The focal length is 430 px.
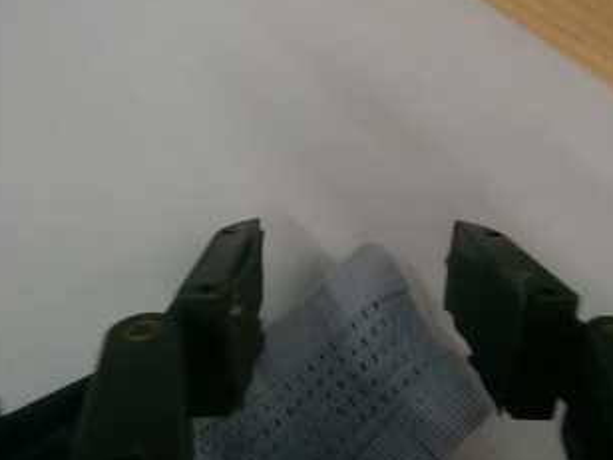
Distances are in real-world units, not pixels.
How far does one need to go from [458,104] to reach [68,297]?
140 mm

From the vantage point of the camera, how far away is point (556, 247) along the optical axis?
0.420 ft

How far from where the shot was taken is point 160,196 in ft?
0.462

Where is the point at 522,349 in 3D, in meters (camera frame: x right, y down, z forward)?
(0.034, 0.019, 0.068)

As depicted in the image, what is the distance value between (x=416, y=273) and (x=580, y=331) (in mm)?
63

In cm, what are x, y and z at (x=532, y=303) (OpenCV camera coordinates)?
(3.5, 1.1, 6.6)

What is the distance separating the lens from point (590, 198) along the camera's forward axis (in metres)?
0.133

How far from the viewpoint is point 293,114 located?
0.492 feet

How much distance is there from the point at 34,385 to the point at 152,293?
0.130 ft

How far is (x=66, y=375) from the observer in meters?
0.121

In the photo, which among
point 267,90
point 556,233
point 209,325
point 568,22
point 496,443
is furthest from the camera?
point 568,22

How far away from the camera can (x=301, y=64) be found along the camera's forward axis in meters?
0.158

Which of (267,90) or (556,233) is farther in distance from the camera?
(267,90)

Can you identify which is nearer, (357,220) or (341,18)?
(357,220)

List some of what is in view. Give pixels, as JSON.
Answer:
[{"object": "perforated fabric", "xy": [359, 367]}]

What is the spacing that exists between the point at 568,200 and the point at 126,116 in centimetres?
15.0

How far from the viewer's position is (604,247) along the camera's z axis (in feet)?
0.417

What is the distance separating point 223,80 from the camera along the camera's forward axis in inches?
6.17
